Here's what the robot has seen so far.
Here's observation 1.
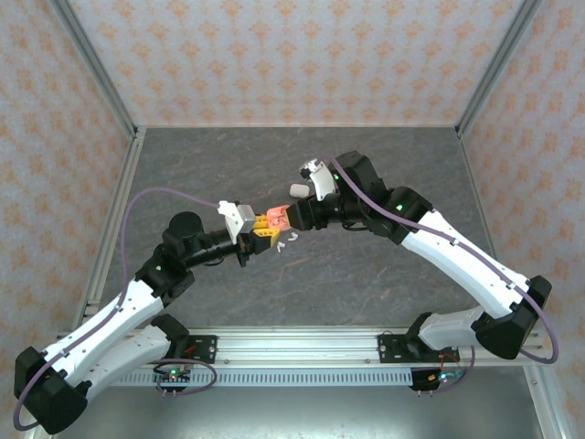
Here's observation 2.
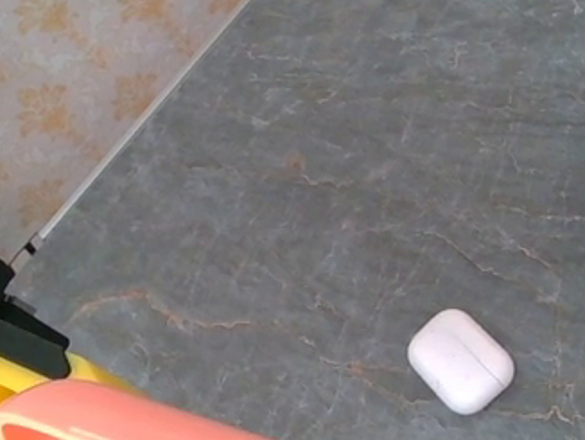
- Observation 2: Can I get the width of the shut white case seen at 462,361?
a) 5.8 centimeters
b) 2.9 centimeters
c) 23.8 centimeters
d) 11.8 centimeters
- a) 5.8 centimeters
